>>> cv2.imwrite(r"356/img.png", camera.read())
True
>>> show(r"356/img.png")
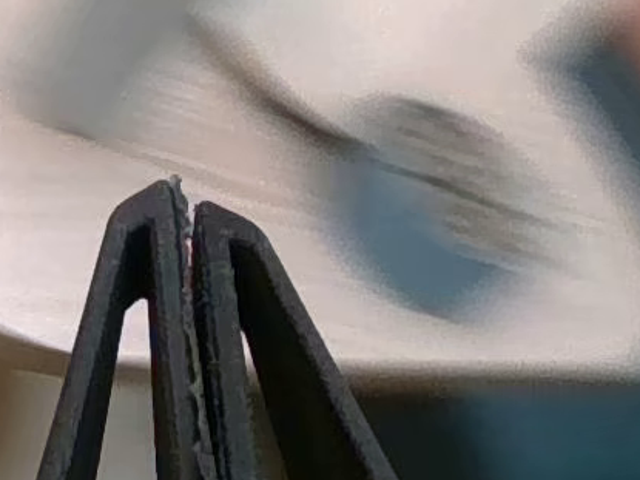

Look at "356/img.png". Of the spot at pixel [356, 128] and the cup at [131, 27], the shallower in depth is the cup at [131, 27].
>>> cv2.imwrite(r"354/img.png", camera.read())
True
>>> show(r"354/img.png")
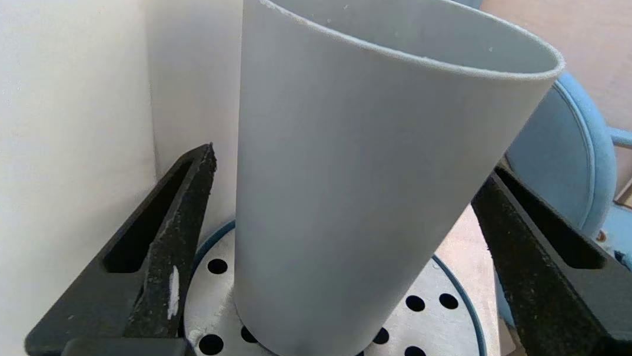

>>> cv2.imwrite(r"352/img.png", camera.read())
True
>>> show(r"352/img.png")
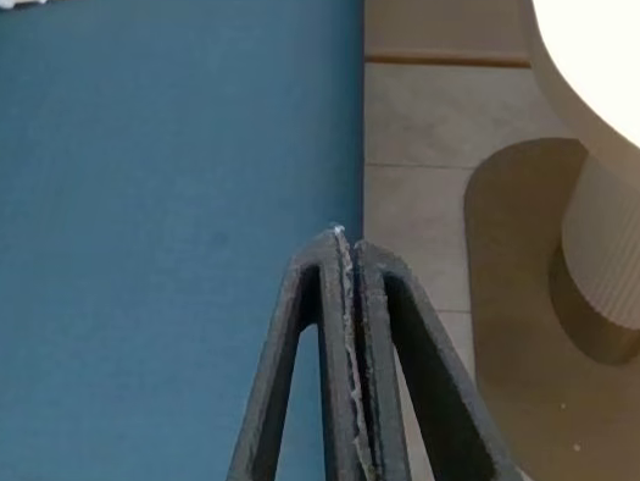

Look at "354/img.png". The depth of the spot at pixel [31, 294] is five inches.
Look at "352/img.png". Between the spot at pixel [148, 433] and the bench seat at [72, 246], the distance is eight inches.
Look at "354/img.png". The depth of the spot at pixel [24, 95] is four inches.
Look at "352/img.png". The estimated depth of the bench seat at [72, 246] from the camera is twenty-eight inches.
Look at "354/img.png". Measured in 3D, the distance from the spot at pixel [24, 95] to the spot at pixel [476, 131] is four inches.
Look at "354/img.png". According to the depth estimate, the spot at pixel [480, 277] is eleven inches from the camera.
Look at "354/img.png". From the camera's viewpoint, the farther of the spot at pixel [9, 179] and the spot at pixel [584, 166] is the spot at pixel [584, 166].
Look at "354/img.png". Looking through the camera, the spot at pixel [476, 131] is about three inches away.
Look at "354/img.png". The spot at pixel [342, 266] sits five inches from the camera.
